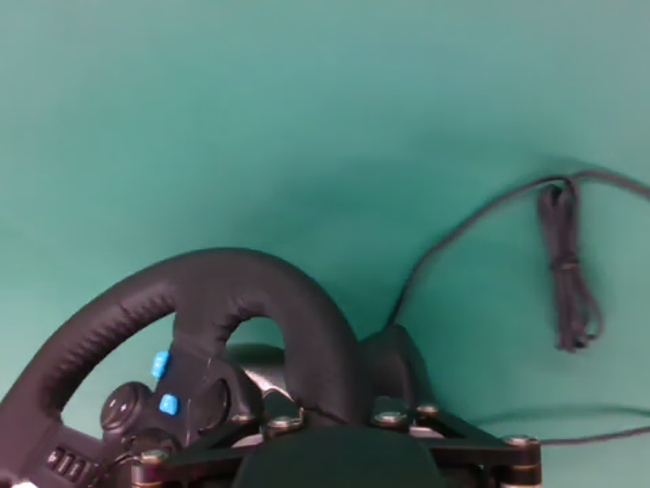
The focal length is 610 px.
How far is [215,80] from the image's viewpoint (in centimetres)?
46.2

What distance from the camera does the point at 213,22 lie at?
0.458 m

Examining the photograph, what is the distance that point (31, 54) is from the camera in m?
0.496

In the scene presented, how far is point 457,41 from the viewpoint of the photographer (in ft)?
1.377

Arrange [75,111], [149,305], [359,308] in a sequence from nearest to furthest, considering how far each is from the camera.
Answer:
[149,305], [359,308], [75,111]

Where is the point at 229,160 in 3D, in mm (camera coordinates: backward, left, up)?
(-466, 72, 63)

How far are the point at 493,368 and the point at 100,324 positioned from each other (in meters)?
0.266

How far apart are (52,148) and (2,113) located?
53 millimetres

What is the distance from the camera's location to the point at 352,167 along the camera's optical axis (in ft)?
1.459

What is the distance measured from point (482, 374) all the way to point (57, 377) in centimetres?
28.1

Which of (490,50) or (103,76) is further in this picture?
(103,76)

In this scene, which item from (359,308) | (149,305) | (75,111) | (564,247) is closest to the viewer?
(149,305)

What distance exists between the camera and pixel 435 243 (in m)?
0.436

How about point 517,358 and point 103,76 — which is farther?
point 103,76

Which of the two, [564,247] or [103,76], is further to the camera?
[103,76]

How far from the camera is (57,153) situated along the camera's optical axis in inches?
19.65

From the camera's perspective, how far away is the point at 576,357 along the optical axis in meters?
0.420

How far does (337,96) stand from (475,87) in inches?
3.82

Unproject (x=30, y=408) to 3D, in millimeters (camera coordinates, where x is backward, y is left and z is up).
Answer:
(-359, 170, -95)

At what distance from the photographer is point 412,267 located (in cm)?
44.1

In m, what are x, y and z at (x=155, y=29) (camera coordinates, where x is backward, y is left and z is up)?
(-0.470, 0.128, 0.162)

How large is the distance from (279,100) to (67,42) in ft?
0.589

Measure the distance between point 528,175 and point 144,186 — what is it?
289 mm
